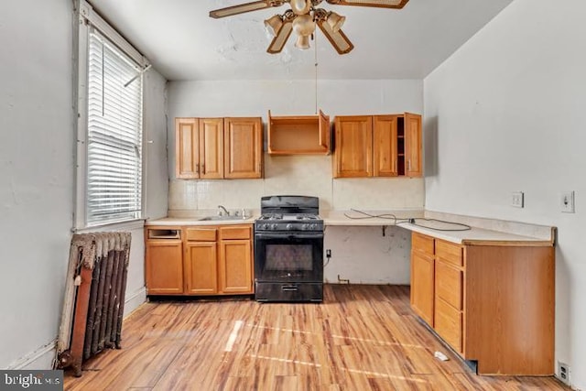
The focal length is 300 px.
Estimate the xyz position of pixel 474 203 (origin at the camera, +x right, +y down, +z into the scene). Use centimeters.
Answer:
(169, 8, 276)

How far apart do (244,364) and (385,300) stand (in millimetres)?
1857

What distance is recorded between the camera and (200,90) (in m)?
3.89

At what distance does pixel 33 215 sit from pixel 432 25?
3.33 metres

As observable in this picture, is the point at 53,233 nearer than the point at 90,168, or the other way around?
the point at 53,233

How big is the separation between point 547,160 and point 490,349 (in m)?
1.32

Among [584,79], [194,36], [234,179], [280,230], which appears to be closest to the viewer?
[584,79]

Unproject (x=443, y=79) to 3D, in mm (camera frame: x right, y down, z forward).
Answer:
(1702, -1314, 3357)

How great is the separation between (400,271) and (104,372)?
10.7ft

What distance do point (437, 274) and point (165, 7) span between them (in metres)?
3.03

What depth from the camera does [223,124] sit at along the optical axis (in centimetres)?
358

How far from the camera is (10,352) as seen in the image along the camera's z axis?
168 cm

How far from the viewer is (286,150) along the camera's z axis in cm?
374

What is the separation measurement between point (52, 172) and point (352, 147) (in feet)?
9.40

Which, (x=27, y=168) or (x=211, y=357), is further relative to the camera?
(x=211, y=357)

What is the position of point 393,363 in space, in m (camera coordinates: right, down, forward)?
(0.71, 1.20, 2.11)

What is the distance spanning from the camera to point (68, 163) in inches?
84.4

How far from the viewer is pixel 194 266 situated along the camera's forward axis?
130 inches

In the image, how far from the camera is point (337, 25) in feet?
5.92

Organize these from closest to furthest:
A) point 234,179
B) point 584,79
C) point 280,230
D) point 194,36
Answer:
point 584,79
point 194,36
point 280,230
point 234,179

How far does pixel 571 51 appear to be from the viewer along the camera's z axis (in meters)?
1.84

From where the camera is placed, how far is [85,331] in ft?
6.77

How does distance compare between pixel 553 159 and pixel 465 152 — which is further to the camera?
pixel 465 152
